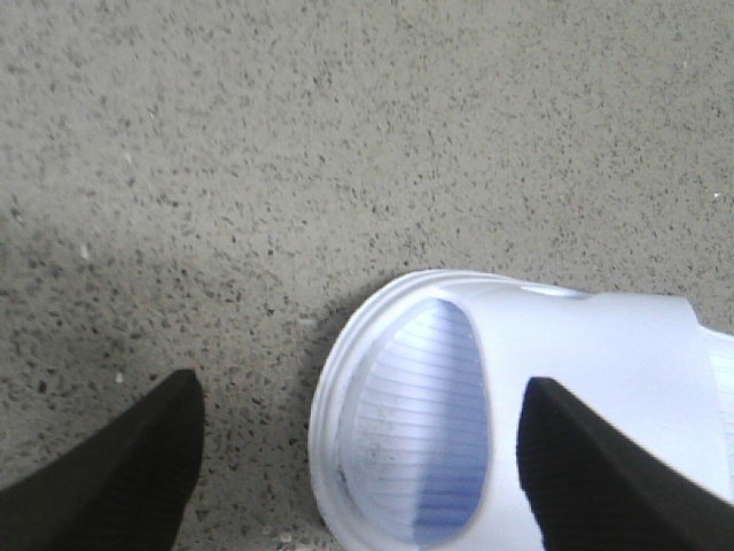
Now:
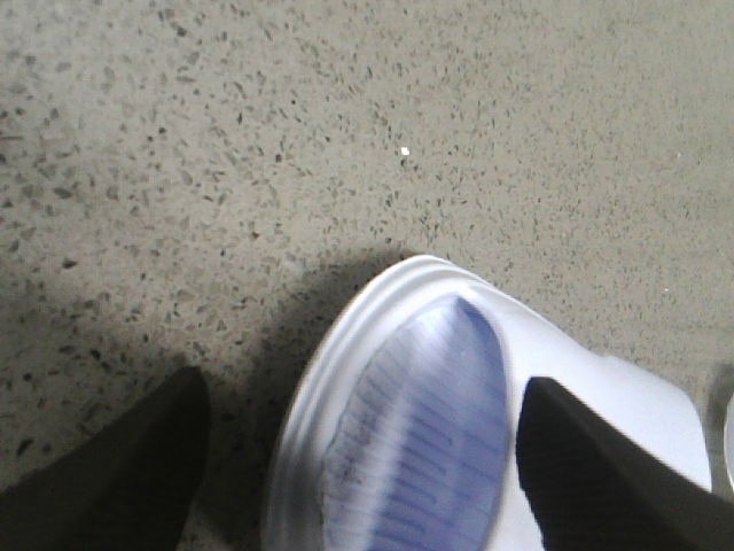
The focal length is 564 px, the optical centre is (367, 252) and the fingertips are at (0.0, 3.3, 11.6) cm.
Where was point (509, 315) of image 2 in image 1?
[480, 297]
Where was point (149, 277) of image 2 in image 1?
[206, 366]
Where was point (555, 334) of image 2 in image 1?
[532, 294]
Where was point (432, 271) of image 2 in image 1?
[408, 286]
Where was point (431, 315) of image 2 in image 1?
[417, 320]
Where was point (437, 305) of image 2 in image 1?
[419, 311]
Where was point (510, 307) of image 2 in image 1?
[486, 288]
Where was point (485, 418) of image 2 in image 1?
[473, 397]
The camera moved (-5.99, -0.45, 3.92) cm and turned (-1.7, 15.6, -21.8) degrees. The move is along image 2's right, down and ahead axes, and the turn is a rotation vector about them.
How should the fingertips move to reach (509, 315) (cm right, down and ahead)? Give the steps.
Same point in image 1: (480, 297)
Lens distortion: small
Without the rotation = (480, 297) rotated by (1.7, -15.6, 21.8) degrees = (307, 289)
Shift in x = 307 − 509 = -202 px
Pixels from centre = 307 − 367 = -60 px
Depth = (focal length × move right − pixels from centre × move ahead) / shift = (564 × (-5.99) − (-60) × 3.92) / (-202) = (-3378.36 − (-235.2)) / (-202) = -3143.16 / (-202) = 15.6 cm
Right of the camera = (x − centre x) × depth / focal length = (509 − 367) × 15.6 / 564 = 3.9 cm
Down from the camera = (y − centre y) × depth / focal length = (315 − 252) × 15.6 / 564 = 1.7 cm
From the fingertips = (right, down, depth) − fingertips = (3.9, 1.7, 15.6) − (0.0, 3.3, 11.6) = (3.9, -1.6, 4.0) cm
Between the fingers? no
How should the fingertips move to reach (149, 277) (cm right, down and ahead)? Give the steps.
Same point in image 1: (206, 366)
Lens distortion: small
Without the rotation = (206, 366) rotated by (1.7, -15.6, 21.8) degrees = (-8, 255)
Shift in x = -8 − 149 = -157 px
Pixels from centre = -8 − 367 = -375 px
Depth = (focal length × move right − pixels from centre × move ahead) / shift = (564 × (-5.99) − (-375) × 3.92) / (-157) = (-3378.36 − (-1470)) / (-157) = -1908.36 / (-157) = 12.2 cm
Right of the camera = (x − centre x) × depth / focal length = (149 − 367) × 12.2 / 564 = -4.7 cm
Down from the camera = (y − centre y) × depth / focal length = (277 − 252) × 12.2 / 564 = 0.5 cm
From the fingertips = (right, down, depth) − fingertips = (-4.7, 0.5, 12.2) − (0.0, 3.3, 11.6) = (-4.7, -2.8, 0.6) cm
Between the fingers? no
